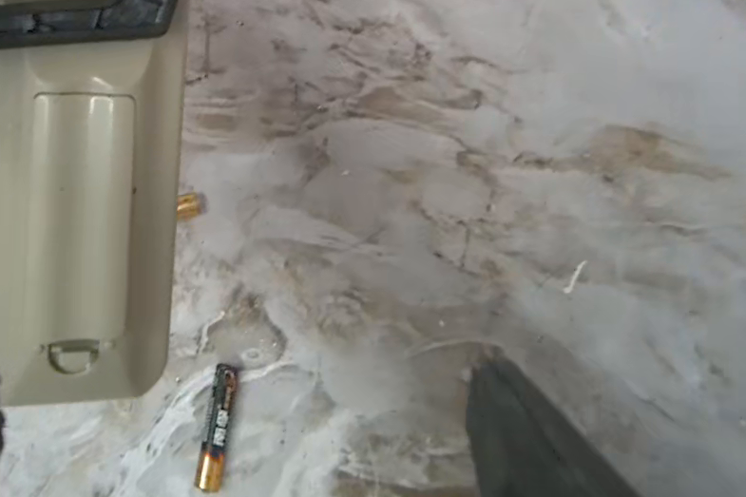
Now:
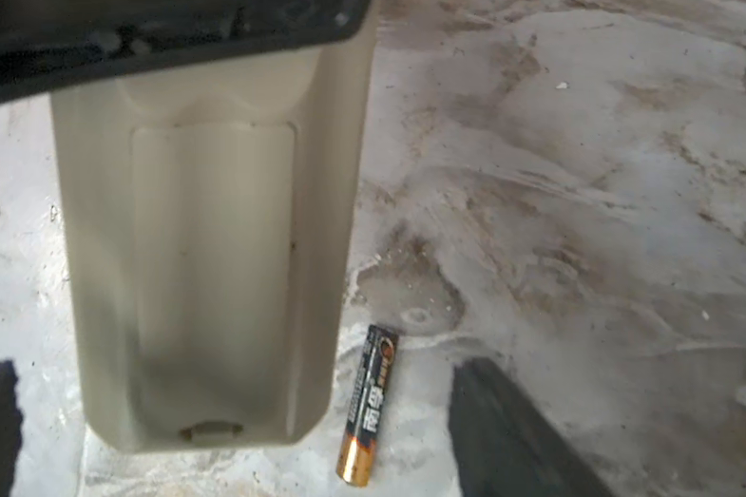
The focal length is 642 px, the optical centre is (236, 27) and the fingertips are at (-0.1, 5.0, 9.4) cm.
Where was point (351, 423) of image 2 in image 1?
[204, 444]
